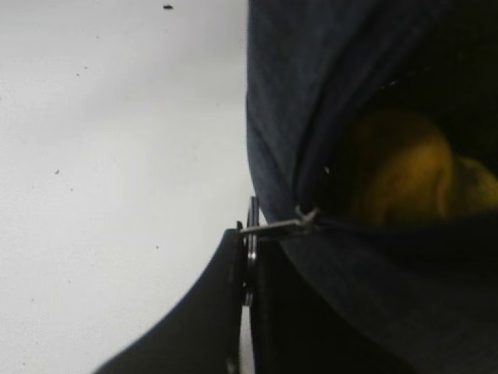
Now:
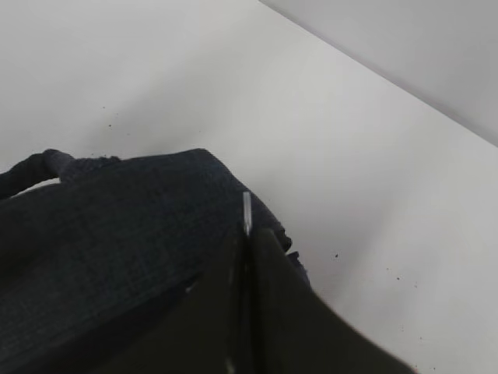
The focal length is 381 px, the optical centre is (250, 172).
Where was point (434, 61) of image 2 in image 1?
out of view
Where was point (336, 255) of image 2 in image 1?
out of view
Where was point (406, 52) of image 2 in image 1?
out of view
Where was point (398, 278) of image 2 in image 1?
out of view
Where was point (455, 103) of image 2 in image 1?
out of view
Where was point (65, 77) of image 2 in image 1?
out of view
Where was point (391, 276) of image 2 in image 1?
out of view
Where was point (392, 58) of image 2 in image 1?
out of view
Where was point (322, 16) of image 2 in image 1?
out of view
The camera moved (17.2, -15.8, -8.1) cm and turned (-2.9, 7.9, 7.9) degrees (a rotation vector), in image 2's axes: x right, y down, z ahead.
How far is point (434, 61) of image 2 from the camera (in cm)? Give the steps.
Match in image 1: out of view, so can't triangulate
Estimated depth: about 36.3 cm
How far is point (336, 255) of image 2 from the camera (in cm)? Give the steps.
Match in image 1: out of view, so can't triangulate
Estimated depth: about 31.8 cm
